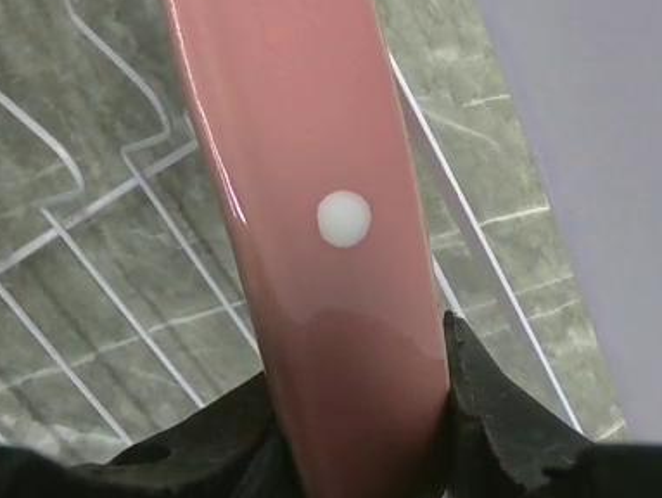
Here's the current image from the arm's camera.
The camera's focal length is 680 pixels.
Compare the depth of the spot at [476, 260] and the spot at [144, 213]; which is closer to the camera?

In the depth comparison of the spot at [476, 260] and the spot at [144, 213], the closer one is the spot at [144, 213].

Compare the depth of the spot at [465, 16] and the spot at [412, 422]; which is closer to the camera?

In the depth comparison of the spot at [465, 16] and the spot at [412, 422], the closer one is the spot at [412, 422].

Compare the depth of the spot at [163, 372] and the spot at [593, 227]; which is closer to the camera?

In the depth comparison of the spot at [163, 372] and the spot at [593, 227], the closer one is the spot at [163, 372].

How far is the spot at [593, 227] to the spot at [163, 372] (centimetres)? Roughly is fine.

The spot at [593, 227] and the spot at [163, 372] sit about 23 centimetres from each other.

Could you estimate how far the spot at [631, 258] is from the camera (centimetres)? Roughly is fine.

From the viewpoint of this photo, the spot at [631, 258] is 35 centimetres away.

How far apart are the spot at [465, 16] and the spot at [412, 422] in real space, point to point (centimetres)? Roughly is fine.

A straight line from the spot at [465, 16] to the spot at [412, 422] would be 29 centimetres long.

